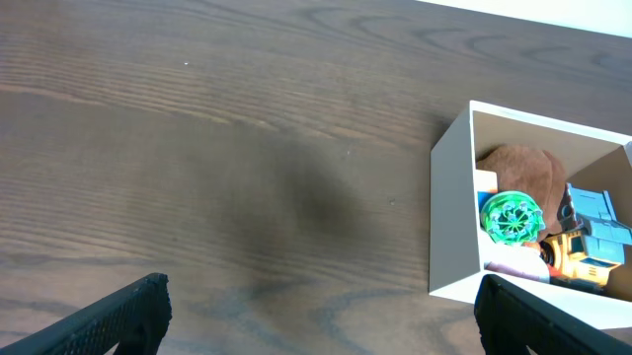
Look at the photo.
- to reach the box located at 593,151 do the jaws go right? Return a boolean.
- True
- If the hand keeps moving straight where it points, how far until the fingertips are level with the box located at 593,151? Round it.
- Moving straight along its axis, the tool tip reaches the level of the box located at 593,151 after 0.27 metres.
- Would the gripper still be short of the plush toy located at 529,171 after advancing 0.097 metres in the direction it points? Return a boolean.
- True
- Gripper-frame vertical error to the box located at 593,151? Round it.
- In the gripper's own frame, the vertical correction needed to align with the box located at 593,151 is 0.06 metres down.
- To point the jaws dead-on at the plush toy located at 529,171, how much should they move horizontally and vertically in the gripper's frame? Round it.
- The in-plane displacement from the gripper axis to the plush toy located at 529,171 amounts to 0.22 metres right and 0.07 metres down.
